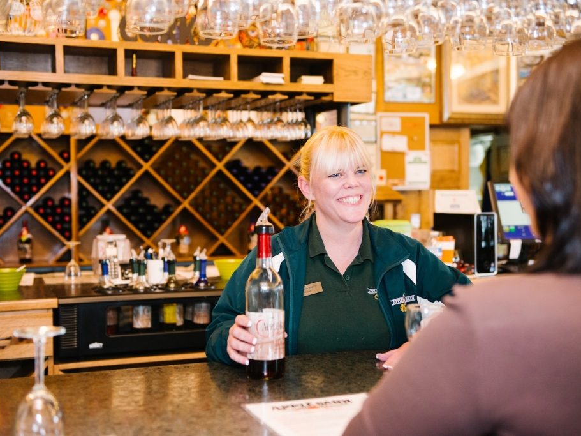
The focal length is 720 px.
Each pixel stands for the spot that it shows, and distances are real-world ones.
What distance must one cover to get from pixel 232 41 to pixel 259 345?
3608 millimetres

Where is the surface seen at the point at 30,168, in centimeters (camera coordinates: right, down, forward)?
(-191, -36, 527)

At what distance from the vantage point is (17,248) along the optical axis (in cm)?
542

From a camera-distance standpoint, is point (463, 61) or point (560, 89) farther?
point (463, 61)

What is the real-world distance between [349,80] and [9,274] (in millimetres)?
2416

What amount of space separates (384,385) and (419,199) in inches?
256

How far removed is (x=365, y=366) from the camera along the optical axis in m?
1.88

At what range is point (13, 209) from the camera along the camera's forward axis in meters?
5.34

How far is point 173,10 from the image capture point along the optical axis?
8.62 ft

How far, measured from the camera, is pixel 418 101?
23.3 feet

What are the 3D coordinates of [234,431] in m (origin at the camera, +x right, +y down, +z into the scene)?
(-0.11, 0.41, 1.37)

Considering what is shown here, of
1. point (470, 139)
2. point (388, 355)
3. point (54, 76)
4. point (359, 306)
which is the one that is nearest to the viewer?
point (388, 355)

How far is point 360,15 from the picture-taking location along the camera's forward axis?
2861mm

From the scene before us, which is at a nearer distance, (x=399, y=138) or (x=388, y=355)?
(x=388, y=355)

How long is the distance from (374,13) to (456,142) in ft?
15.9

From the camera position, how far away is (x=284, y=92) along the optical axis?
180 inches

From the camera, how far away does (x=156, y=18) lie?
2.62m

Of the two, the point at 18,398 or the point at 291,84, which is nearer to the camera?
the point at 18,398

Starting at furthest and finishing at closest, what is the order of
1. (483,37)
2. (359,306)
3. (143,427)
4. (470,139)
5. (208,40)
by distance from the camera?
(470,139)
(208,40)
(483,37)
(359,306)
(143,427)

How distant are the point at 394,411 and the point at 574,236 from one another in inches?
12.2

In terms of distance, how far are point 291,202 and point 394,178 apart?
66.5 inches

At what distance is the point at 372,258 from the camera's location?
238 centimetres

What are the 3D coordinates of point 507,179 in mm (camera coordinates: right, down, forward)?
(1689, -303, 5546)
